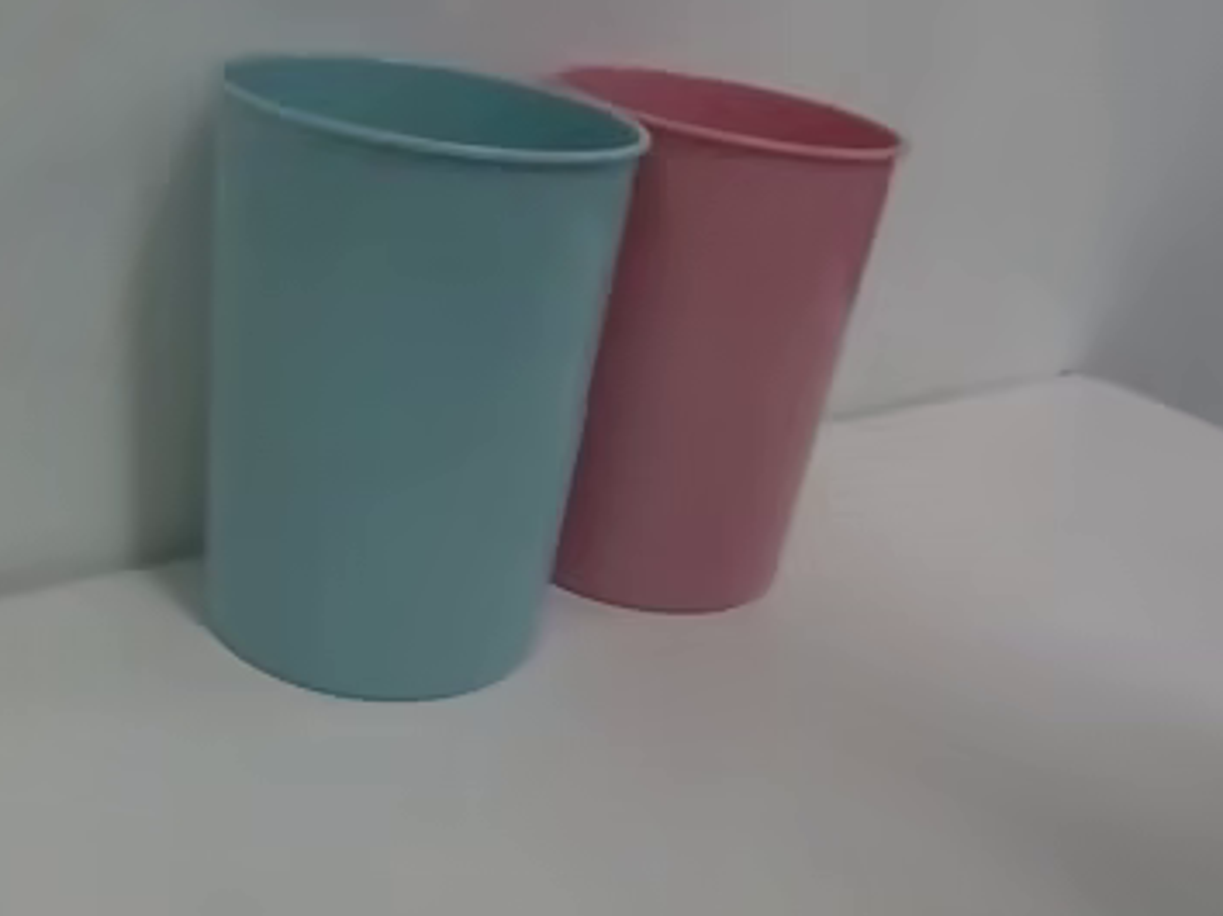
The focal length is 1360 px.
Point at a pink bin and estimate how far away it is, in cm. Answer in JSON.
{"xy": [723, 333], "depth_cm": 58.8}
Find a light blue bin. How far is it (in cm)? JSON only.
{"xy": [409, 378], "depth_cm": 48.3}
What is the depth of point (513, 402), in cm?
50.5
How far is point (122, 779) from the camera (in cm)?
48.9
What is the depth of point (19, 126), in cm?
49.7
